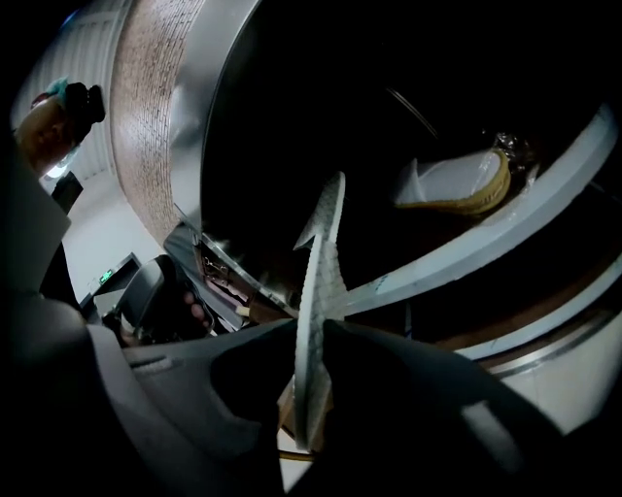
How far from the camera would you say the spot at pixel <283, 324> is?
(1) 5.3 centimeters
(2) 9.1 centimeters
(2) 9.1 centimeters
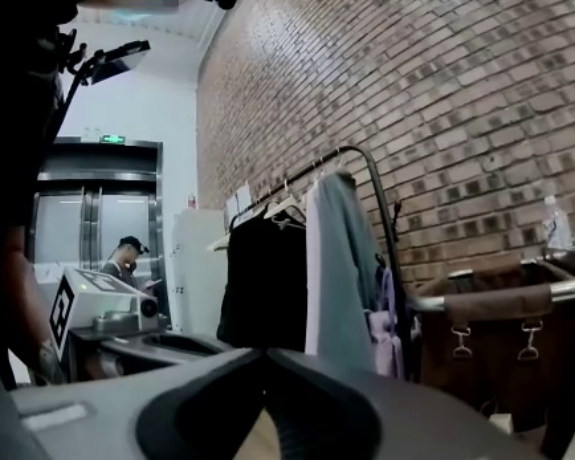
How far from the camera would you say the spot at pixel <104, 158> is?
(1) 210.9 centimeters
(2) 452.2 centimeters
(1) 210.9 centimeters
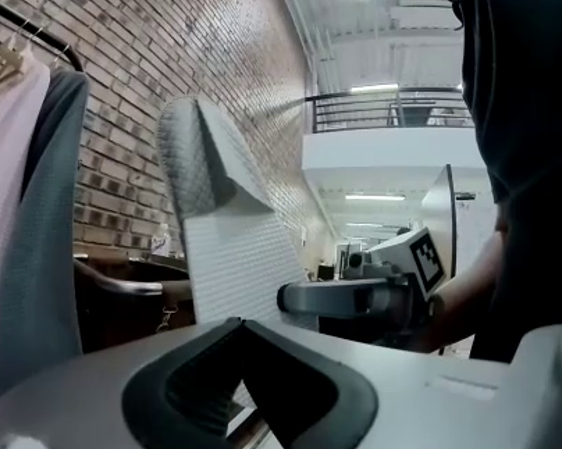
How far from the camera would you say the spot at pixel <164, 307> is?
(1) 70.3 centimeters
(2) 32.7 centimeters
(2) 32.7 centimeters
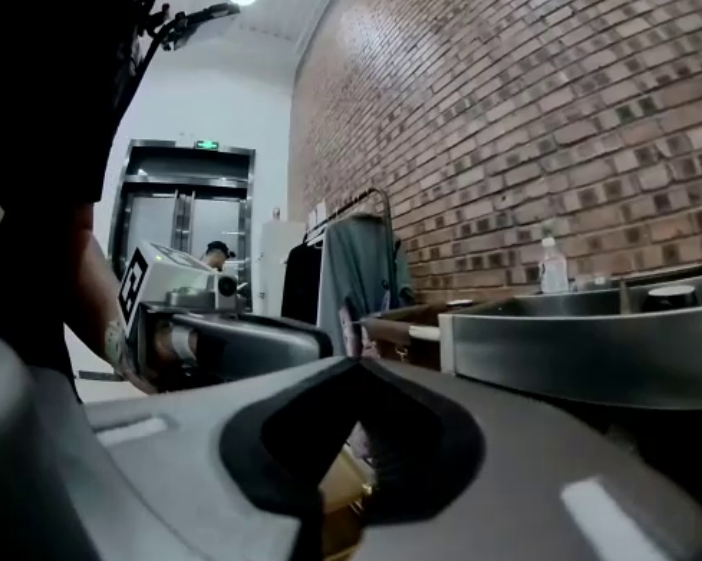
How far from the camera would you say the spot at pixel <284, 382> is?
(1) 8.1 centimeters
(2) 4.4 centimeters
(1) 8.1 centimeters
